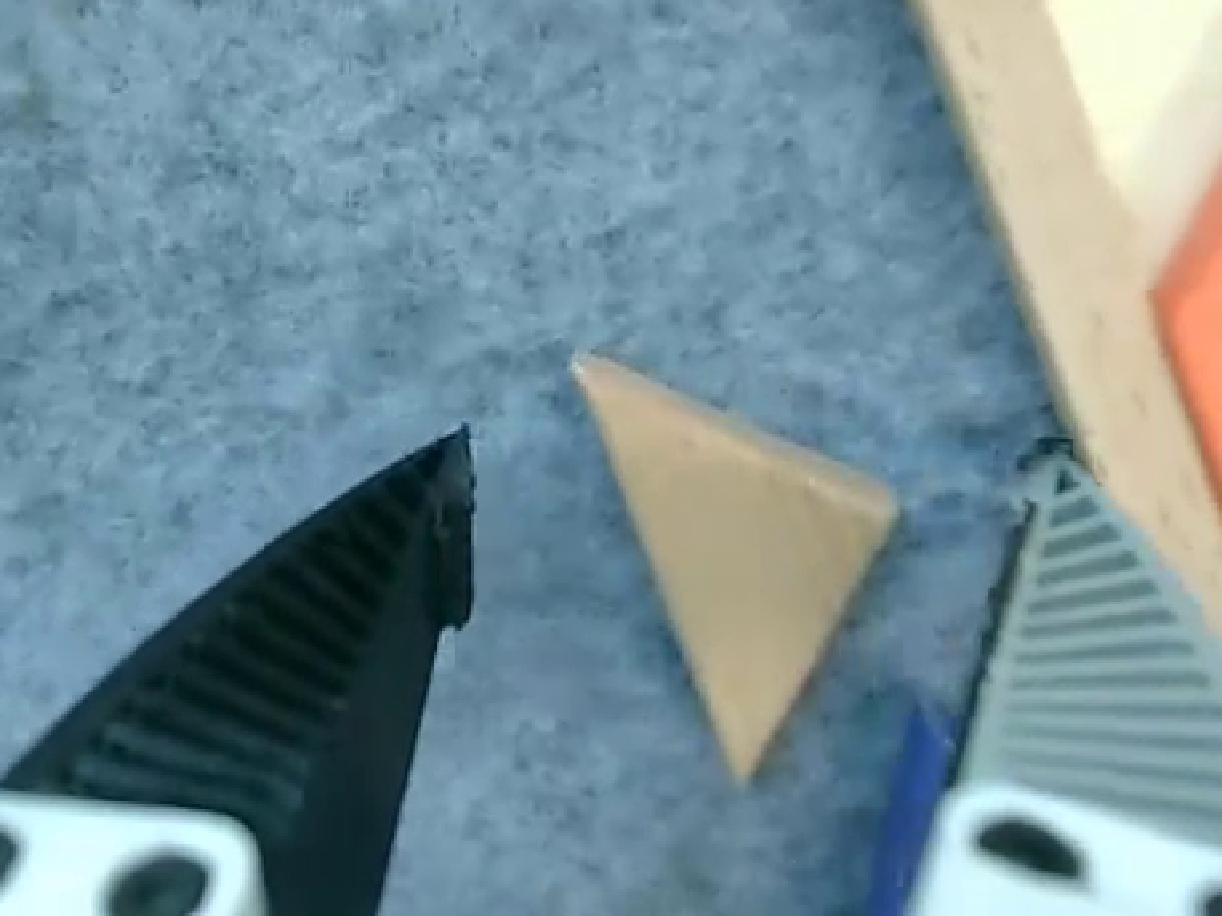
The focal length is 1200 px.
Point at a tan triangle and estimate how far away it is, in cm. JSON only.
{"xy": [765, 531], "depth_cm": 12.3}
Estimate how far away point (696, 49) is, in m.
0.119
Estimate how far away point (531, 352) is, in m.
0.127
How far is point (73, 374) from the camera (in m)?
0.135
